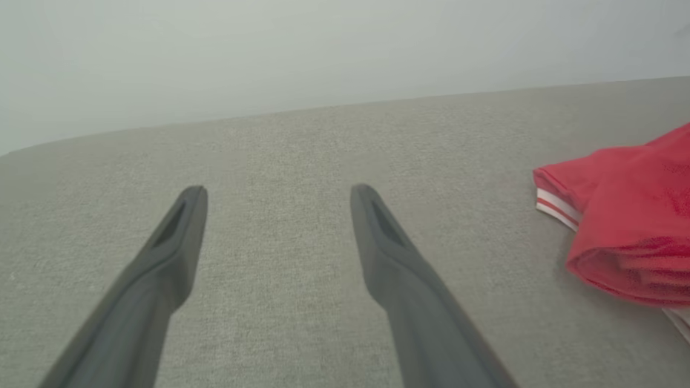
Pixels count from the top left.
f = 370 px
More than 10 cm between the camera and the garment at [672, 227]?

yes

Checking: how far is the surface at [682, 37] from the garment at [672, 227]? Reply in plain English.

Straight line: 73.2 cm.

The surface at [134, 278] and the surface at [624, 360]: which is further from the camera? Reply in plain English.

the surface at [624, 360]

